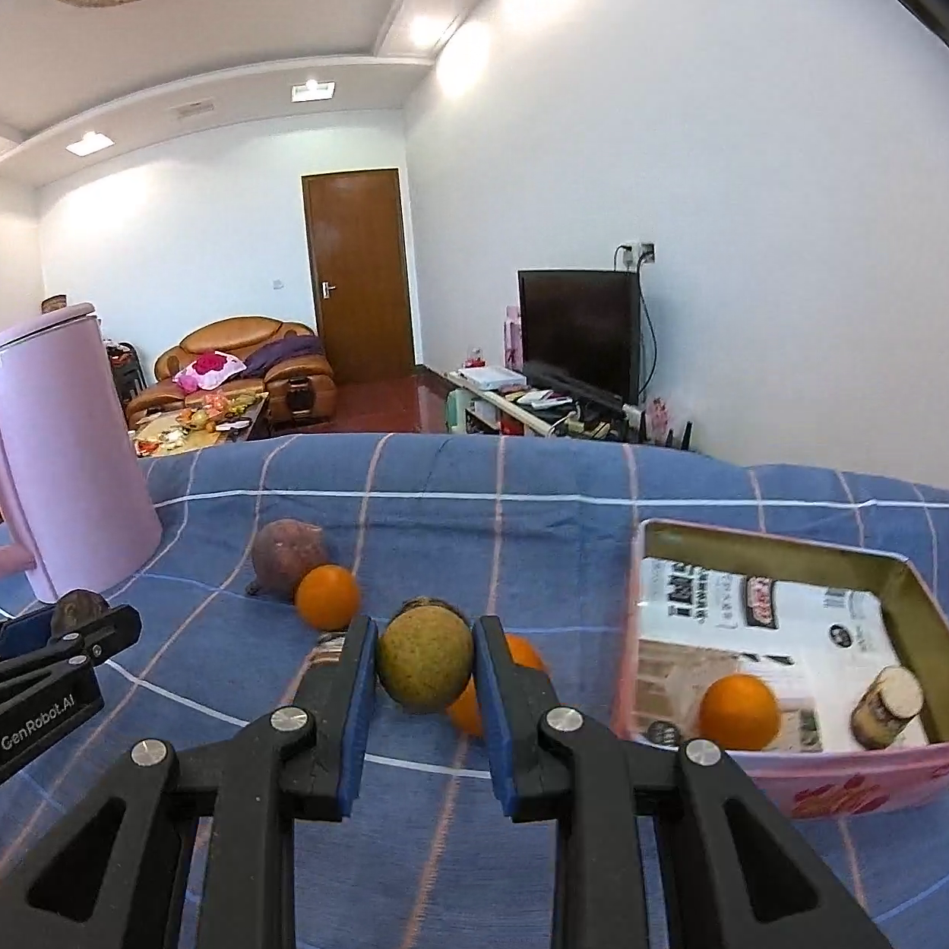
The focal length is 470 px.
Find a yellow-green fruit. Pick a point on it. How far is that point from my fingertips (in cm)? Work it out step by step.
Where the fingertips would meet: at (423, 638), depth ≈ 12.9 cm
Yellow-green fruit: at (425, 652), depth ≈ 10.6 cm
Forward = object depth - fingertip depth = 10.6 - 12.9 = -2.3 cm
Right of the fingertips ≈ 0.0 cm
Down from the fingertips ≈ -0.3 cm
Distance = √(forward² + right² + down²) = √((-2.3)² + 0.0² + (-0.3)²) = 2.3 cm
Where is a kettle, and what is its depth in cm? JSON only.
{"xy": [36, 384], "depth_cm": 23.4}
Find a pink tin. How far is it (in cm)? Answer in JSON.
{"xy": [712, 549], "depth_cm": 23.4}
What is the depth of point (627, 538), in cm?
27.4
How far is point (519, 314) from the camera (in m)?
2.139
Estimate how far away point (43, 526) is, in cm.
26.6
